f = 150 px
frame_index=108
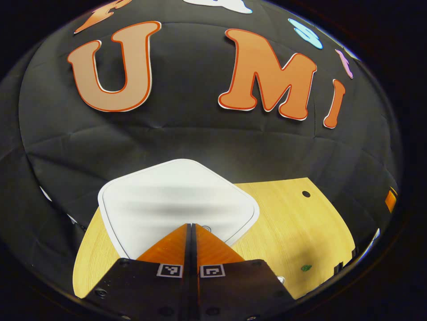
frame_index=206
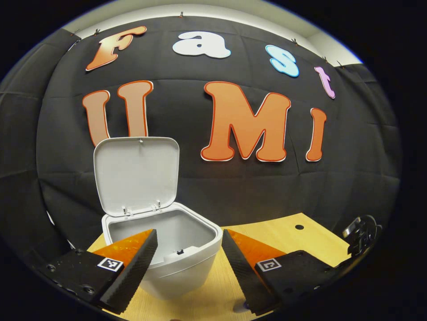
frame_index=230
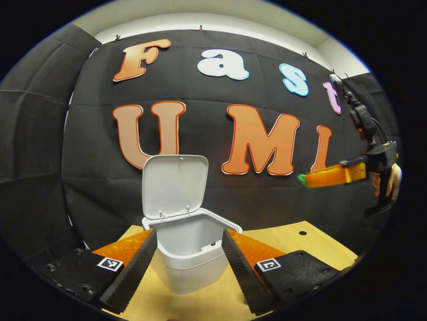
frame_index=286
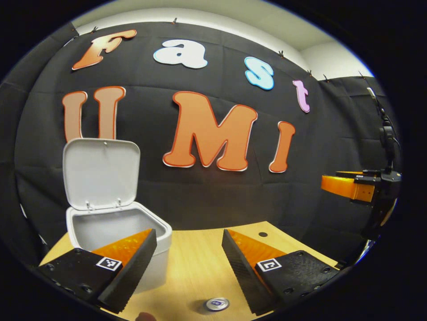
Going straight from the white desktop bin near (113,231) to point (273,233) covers 76.7 cm.
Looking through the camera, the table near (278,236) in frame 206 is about 53.6 cm away.
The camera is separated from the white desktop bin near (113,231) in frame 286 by 31.6 cm.
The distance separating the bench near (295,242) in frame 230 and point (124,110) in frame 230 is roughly 109.3 cm.
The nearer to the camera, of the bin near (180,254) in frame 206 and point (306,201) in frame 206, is the bin near (180,254) in frame 206.
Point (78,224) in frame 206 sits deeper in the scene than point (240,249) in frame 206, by 31.2 cm.
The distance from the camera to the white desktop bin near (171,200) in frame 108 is 21.4 cm.
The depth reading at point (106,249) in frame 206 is 6.8 cm.
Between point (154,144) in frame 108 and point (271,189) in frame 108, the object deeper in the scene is point (271,189) in frame 108.
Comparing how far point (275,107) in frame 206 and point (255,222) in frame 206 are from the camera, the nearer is point (275,107) in frame 206.
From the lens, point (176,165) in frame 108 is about 30.5 cm away.
